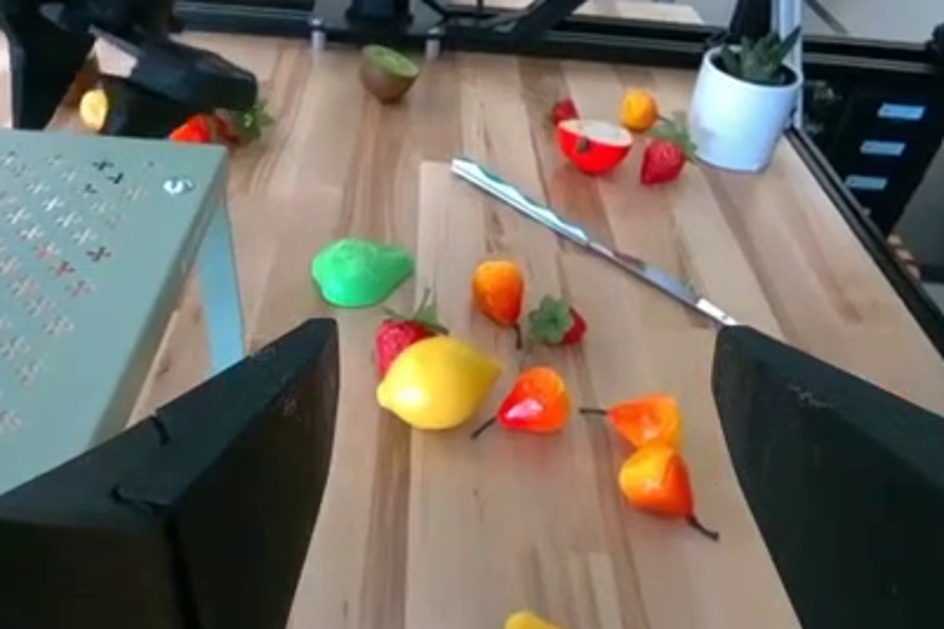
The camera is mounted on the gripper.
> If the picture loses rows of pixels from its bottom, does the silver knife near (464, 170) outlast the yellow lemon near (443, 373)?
Yes
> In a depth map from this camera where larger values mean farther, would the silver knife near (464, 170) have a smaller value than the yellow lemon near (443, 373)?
No
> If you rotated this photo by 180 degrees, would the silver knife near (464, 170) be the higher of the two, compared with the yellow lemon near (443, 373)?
No
